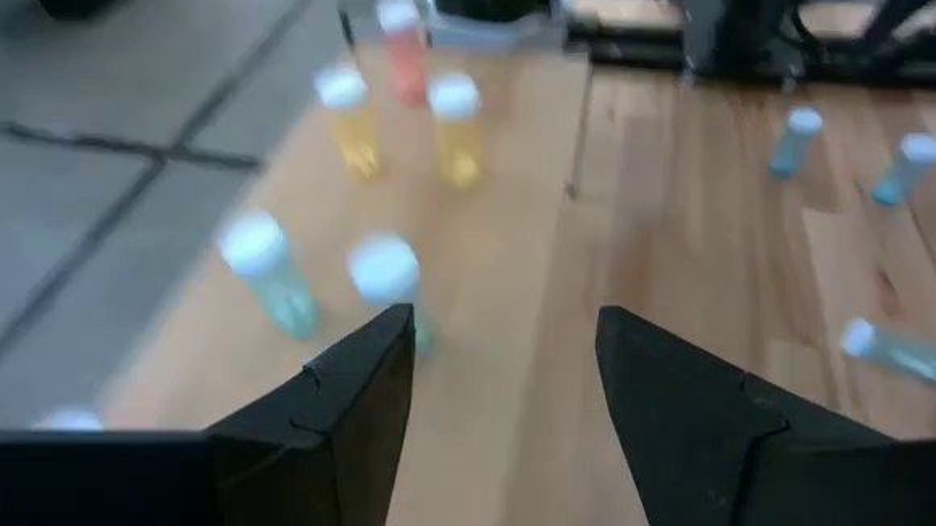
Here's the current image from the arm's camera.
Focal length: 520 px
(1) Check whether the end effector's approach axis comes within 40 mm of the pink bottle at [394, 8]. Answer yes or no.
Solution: no
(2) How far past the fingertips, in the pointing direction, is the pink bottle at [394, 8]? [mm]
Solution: 275 mm
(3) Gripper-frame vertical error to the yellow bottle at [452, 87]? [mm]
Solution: up: 36 mm
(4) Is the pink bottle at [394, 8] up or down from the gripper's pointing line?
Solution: up
